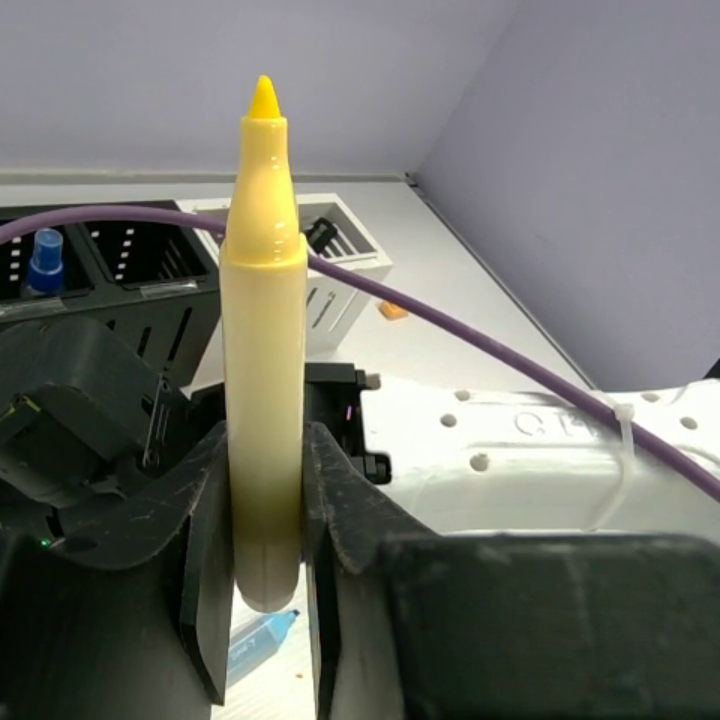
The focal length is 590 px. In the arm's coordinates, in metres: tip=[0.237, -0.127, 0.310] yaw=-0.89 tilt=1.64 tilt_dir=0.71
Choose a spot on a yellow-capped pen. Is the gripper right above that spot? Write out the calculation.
Yellow-capped pen: at (264, 246)
Where the gripper would land: (104, 710)
Gap right in the picture ~ -0.023 m (as if seen from straight overhead; perspective puts the point's pixel right of the landing spot)
Gap up in the picture ~ -0.015 m (as if seen from straight overhead; perspective puts the point's pixel above the landing spot)
Picture right, in the arm's axes = (cos(yaw), sin(yaw)) = (cos(-0.89), sin(-0.89)) = (0.629, -0.777)
Picture up, in the arm's axes = (-sin(yaw), cos(yaw)) = (0.777, 0.629)
Move = gap right * picture right + gap up * picture up = -0.023 * (0.629, -0.777) + (-0.015) * (0.777, 0.629) = (-0.026, 0.008) m
Goal = tip + move = (0.237, -0.127) + (-0.026, 0.008) = (0.211, -0.119) m
Length of the move = sqrt((-0.026)**2 + 0.008**2) = 0.027 m
Lined up (within 0.02 m)? 0.027 >= 0.02, so no
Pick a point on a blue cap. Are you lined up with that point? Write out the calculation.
Blue cap: at (44, 273)
Where the gripper would land: (104, 710)
Gap right in the picture ~ -0.104 m
Gap up in the picture ~ 0.222 m
Picture right, in the arm's axes = (cos(yaw), sin(yaw)) = (cos(-0.89), sin(-0.89)) = (0.629, -0.777)
Picture up, in the arm's axes = (-sin(yaw), cos(yaw)) = (0.777, 0.629)
Move = gap right * picture right + gap up * picture up = -0.104 * (0.629, -0.777) + 0.222 * (0.777, 0.629) = (0.107, 0.220) m
Goal = tip + move = (0.237, -0.127) + (0.107, 0.220) = (0.344, 0.093) m
Length of the move = sqrt(0.107**2 + 0.220**2) = 0.245 m
Lined up (within 0.02 m)? 0.245 >= 0.02, so no
